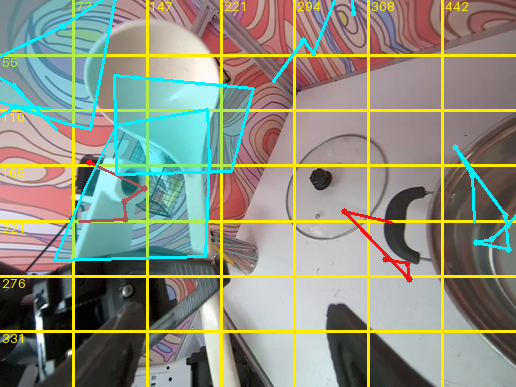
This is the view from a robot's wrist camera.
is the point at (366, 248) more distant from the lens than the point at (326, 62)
no
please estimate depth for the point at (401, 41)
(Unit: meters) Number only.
0.52
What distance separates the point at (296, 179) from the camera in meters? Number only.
0.63
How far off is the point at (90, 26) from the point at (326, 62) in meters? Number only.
0.63
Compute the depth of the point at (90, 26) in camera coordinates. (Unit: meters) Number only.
0.48
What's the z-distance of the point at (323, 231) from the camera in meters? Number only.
0.50
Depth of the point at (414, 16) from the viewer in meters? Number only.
0.47
